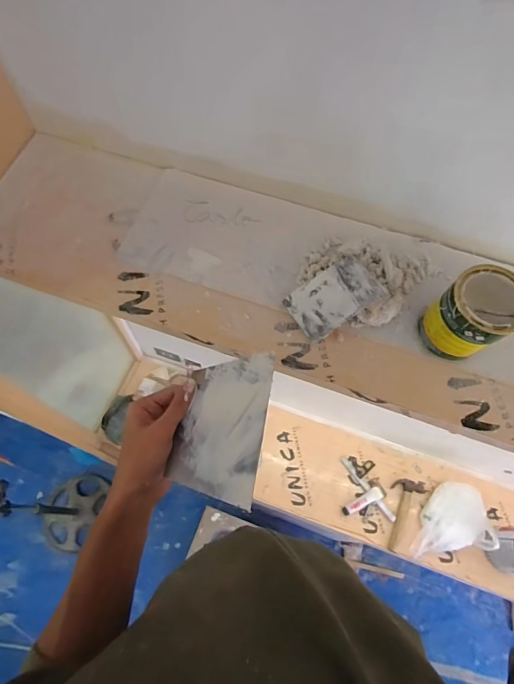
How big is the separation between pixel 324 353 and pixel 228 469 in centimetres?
34.3

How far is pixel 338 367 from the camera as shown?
2.038 feet

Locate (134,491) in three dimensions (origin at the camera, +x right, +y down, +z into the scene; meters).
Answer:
(-0.113, 0.138, 0.347)

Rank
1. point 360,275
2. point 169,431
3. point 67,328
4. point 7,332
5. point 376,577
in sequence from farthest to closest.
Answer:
point 376,577 > point 67,328 > point 7,332 > point 360,275 > point 169,431

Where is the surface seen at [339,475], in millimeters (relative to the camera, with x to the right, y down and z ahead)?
(352, 568, 1596)

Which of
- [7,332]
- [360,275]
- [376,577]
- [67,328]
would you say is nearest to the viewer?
[360,275]

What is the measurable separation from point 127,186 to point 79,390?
4.055 feet

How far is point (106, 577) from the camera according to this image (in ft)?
1.195

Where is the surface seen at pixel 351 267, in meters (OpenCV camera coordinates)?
(0.153, -0.120, 0.604)

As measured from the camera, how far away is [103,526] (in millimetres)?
350

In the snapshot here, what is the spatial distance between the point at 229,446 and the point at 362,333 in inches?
14.83

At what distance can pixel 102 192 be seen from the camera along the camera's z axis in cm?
74.6

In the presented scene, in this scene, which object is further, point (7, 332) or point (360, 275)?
point (7, 332)

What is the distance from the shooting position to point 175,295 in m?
0.671

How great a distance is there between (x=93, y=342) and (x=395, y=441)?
4.564 feet

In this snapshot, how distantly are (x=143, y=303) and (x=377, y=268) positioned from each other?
1.347 ft

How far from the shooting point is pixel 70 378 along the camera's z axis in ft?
5.477

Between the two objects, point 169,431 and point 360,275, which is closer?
point 169,431

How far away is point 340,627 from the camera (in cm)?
30.3

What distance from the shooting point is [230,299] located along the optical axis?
0.657 metres

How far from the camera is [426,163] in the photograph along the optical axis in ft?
2.057

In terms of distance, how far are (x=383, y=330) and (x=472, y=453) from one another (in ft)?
4.013
